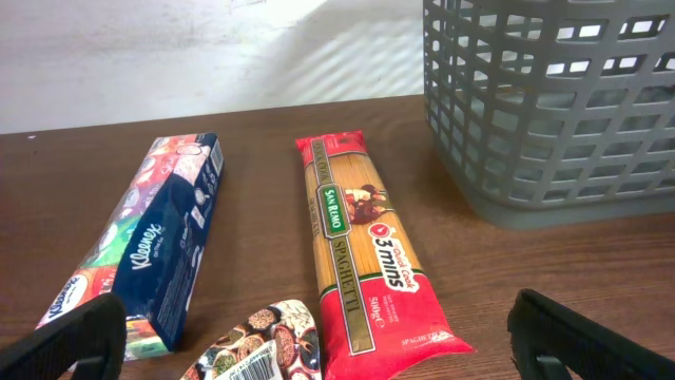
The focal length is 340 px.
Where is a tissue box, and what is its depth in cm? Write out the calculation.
Pixel: (159, 238)
Edge pixels: (109, 220), (197, 276)
Apparent span = √((197 − 109)² + (276 − 220)²) = 104 px
Real span ≈ 8.7 cm
Depth = focal length × real span ÷ apparent span = 340 × 8.7 ÷ 104 = 28.4 cm
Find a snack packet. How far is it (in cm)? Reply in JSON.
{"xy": [265, 343], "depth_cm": 18.0}
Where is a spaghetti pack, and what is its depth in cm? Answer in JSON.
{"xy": [359, 253], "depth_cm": 28.4}
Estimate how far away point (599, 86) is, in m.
0.23
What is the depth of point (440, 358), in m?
0.24
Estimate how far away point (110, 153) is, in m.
0.50
